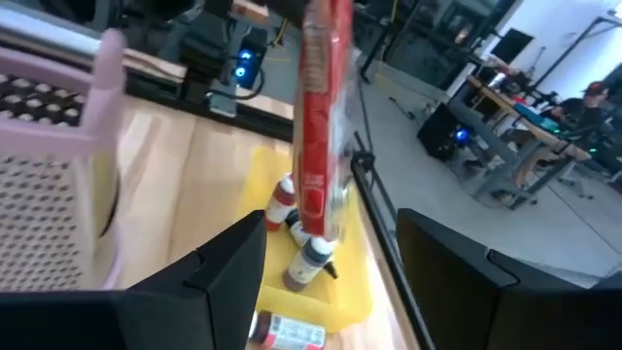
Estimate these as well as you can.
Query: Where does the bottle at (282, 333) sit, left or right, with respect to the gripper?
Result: left
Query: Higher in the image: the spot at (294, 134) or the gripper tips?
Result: the spot at (294, 134)
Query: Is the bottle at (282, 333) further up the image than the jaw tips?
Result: no
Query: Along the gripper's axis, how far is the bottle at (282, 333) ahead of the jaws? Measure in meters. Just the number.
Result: 0.160
